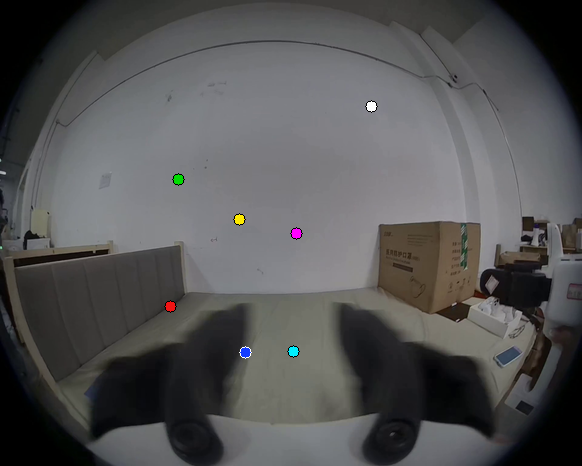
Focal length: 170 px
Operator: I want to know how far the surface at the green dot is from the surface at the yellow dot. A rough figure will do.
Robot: about 62 cm
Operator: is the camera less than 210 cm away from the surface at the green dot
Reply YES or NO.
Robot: YES
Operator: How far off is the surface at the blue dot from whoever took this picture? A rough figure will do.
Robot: about 52 cm
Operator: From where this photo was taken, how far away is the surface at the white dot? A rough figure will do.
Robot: about 123 cm
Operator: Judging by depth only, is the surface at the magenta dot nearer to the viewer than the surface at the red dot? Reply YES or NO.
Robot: NO
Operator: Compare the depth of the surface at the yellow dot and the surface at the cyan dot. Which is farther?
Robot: the surface at the yellow dot
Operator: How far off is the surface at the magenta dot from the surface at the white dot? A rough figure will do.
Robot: about 142 cm
